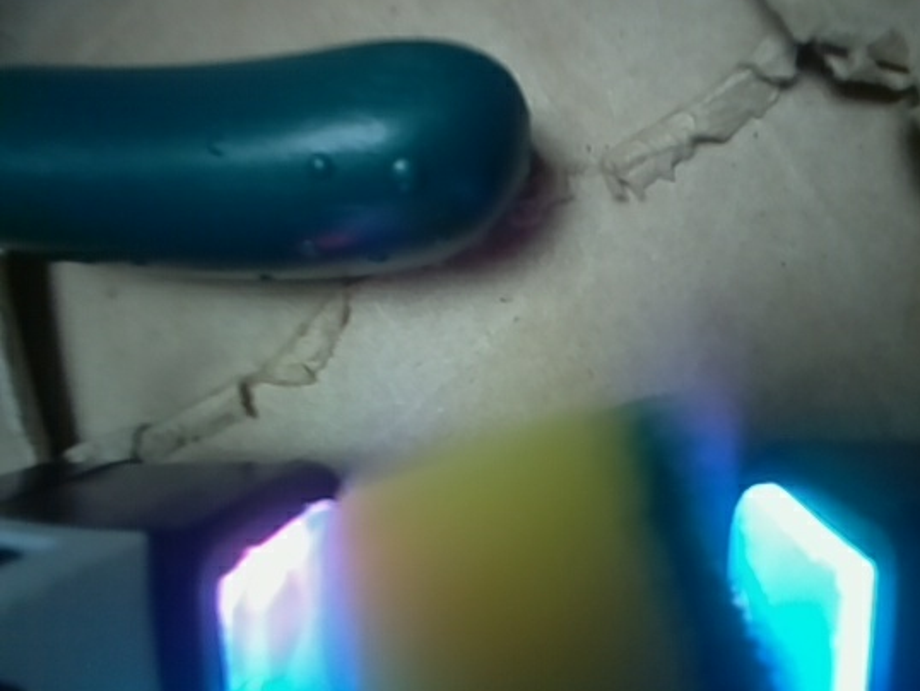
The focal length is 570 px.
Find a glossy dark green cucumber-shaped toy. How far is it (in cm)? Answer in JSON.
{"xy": [259, 146], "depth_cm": 4.7}
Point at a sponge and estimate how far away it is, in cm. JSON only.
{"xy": [513, 566], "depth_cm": 6.2}
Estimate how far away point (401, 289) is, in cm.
6.7
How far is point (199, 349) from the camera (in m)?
0.070
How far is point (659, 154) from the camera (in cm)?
6.5
